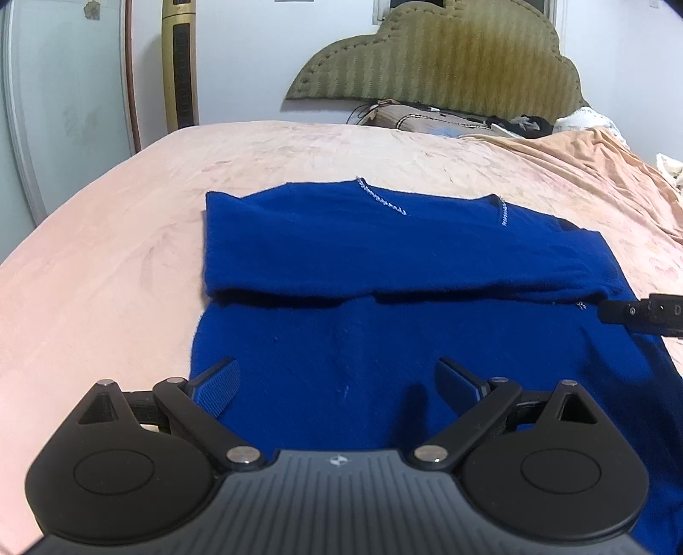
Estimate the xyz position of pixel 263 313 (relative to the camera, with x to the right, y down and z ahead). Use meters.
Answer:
(-0.047, 0.019, 0.198)

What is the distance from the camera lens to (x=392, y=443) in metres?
0.135

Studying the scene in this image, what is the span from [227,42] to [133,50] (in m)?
0.463

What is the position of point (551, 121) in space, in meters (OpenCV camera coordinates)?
(1.315, -0.996, 1.455)

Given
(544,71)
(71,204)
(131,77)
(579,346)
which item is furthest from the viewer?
(544,71)

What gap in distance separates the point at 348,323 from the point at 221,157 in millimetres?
392

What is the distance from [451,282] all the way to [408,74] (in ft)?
4.696

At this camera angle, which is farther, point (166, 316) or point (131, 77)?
point (131, 77)

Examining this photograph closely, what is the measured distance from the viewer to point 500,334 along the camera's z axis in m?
0.195

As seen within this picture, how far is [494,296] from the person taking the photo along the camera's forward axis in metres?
0.224

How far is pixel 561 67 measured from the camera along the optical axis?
1220 mm

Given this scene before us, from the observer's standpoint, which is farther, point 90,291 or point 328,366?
point 90,291

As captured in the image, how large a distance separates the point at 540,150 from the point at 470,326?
2.375ft

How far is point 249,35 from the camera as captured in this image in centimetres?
103.7

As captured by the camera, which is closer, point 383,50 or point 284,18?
point 284,18

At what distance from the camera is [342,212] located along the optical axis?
0.969ft

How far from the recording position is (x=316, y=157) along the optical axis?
46.3cm

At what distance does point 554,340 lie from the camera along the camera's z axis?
19.2 cm

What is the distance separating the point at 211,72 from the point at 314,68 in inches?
18.34

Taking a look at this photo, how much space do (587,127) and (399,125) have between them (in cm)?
66.7

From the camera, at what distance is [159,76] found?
1057mm

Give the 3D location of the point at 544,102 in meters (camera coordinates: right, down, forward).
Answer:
(1.223, -1.069, 1.371)

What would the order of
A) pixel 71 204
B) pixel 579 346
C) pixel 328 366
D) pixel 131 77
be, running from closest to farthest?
pixel 328 366
pixel 579 346
pixel 71 204
pixel 131 77
